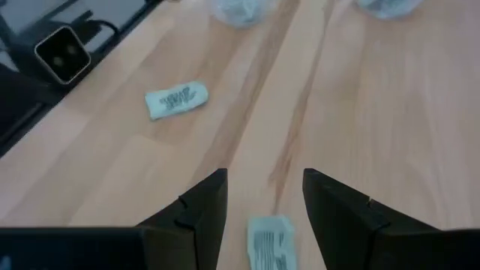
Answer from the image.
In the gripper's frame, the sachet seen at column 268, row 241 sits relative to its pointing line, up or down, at 2.8 inches down.
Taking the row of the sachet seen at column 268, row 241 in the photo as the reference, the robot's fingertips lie above it.
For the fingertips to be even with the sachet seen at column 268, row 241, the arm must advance 1.4 inches.
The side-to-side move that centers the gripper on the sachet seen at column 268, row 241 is 0.3 inches to the right.
